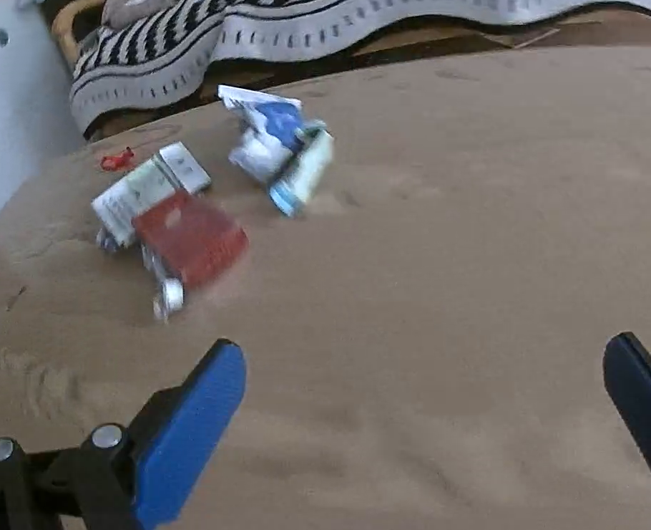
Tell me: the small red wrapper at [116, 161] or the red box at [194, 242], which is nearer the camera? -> The red box is closer to the camera.
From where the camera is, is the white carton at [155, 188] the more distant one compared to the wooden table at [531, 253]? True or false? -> true
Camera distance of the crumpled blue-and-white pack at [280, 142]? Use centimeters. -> Somewhere near 35.2 centimeters.
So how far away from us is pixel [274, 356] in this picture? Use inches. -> Looks like 10.1 inches.
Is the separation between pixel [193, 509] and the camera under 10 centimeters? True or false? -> false
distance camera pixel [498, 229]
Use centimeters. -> Pixel [498, 229] sits about 25.4 centimeters away.
